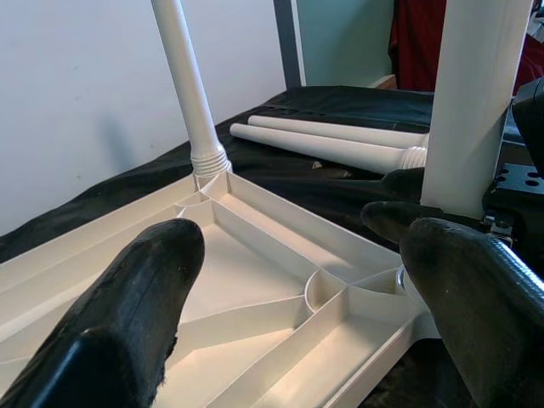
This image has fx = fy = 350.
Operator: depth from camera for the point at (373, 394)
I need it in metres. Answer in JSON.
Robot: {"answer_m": 0.203}
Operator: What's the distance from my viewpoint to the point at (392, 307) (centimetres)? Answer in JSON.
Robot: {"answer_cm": 23.0}
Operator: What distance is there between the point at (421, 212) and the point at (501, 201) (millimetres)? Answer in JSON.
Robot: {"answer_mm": 39}
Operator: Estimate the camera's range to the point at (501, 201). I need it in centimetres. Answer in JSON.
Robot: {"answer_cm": 17.8}
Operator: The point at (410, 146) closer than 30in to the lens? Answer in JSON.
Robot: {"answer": true}
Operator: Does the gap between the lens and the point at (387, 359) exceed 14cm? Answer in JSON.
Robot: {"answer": true}
